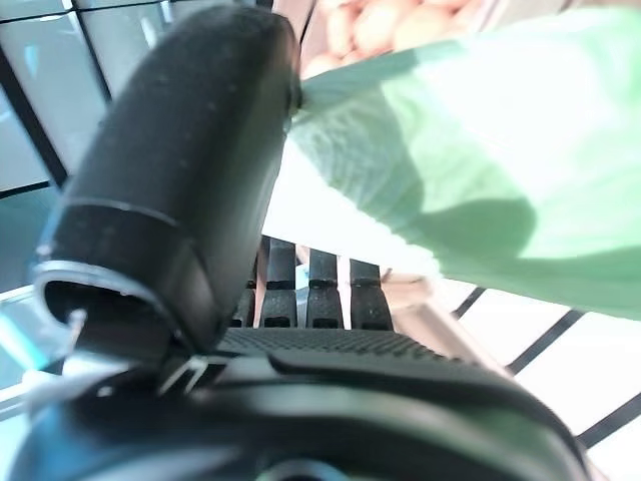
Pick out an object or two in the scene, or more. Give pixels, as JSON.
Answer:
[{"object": "cabbage", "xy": [482, 169]}]

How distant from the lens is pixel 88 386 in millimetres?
53
